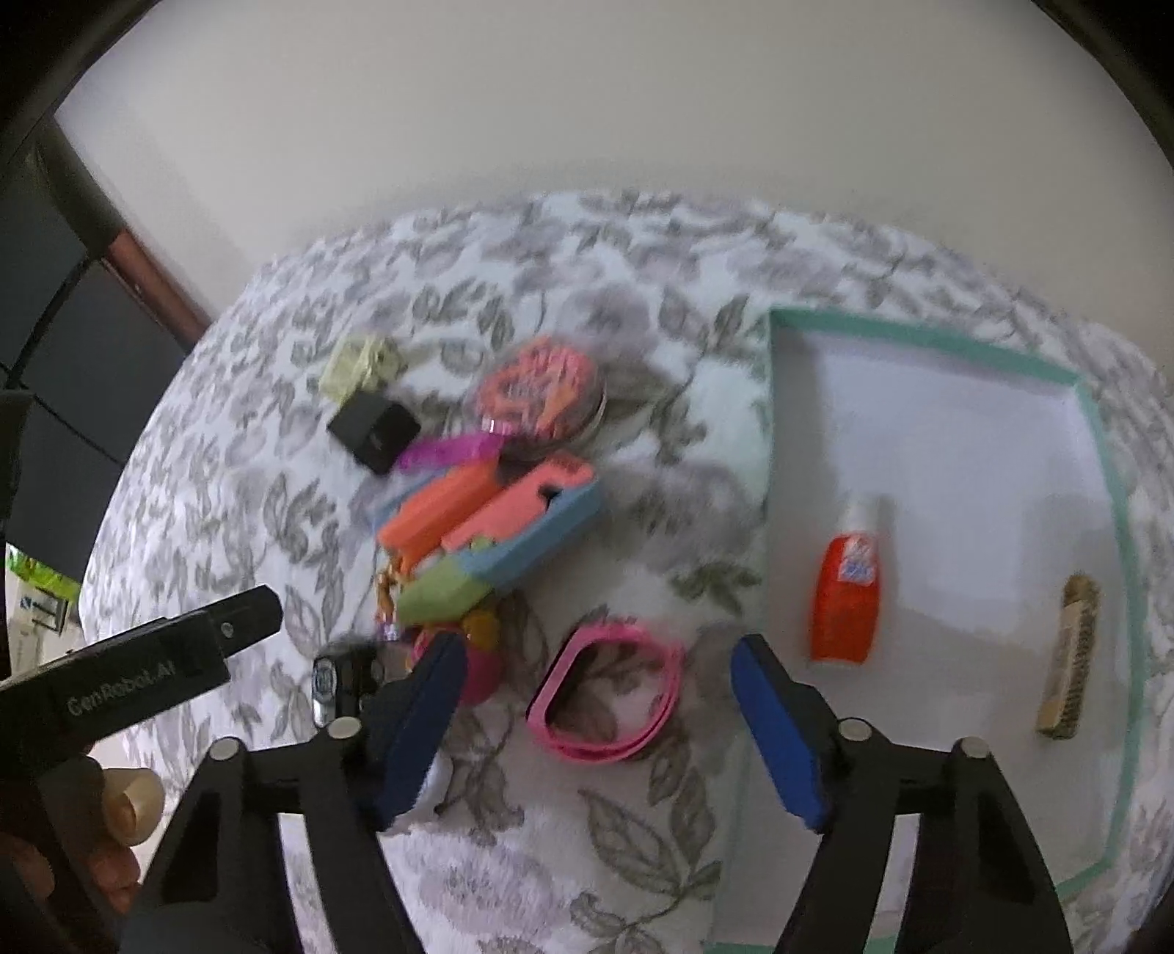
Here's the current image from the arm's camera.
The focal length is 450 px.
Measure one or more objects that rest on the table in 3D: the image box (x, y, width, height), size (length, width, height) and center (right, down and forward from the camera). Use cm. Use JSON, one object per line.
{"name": "colorful toy gun", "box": [380, 453, 223, 173], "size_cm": [9.6, 5.7, 3.6], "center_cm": [-3.8, 2.6, 19.3]}
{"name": "round pink container", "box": [466, 335, 139, 121], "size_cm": [6.2, 5.9, 3.0], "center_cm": [-2.3, -3.8, 22.9]}
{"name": "purple plastic piece", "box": [395, 433, 111, 39], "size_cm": [7.4, 1.5, 3.6], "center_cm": [-7.2, -1.1, 22.3]}

